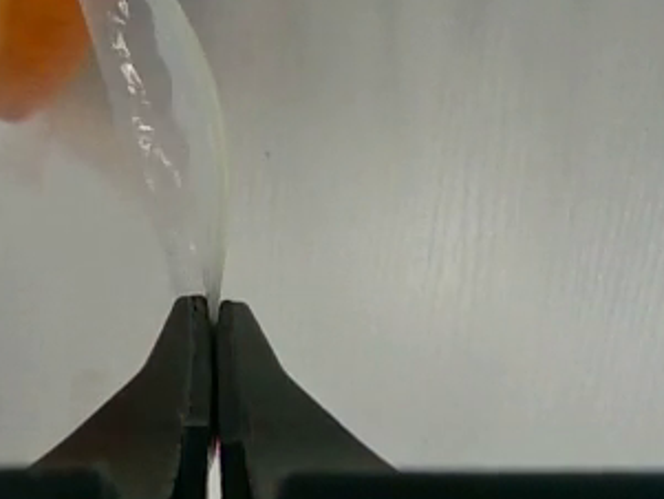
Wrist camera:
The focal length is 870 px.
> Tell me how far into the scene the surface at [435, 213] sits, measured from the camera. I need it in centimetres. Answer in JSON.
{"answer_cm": 26.9}
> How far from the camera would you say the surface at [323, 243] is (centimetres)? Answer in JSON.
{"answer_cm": 29.4}
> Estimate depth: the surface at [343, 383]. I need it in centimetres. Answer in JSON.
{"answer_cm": 30.8}
